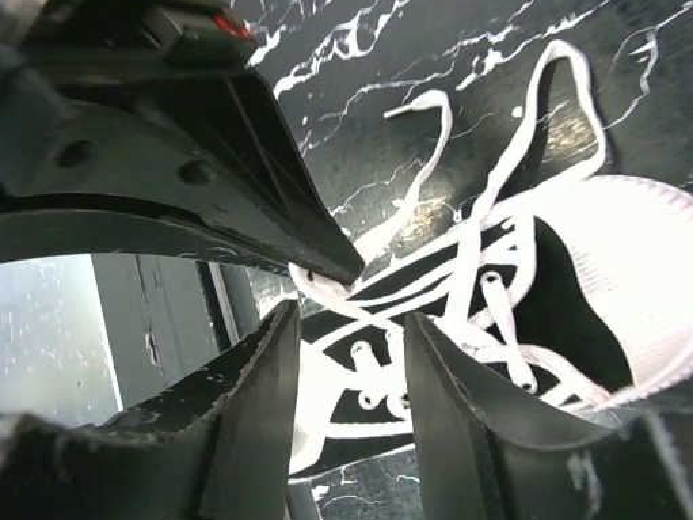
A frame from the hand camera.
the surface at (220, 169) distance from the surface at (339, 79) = 198 mm.
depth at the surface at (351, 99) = 309 mm.
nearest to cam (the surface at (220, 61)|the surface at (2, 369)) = The surface at (220, 61).
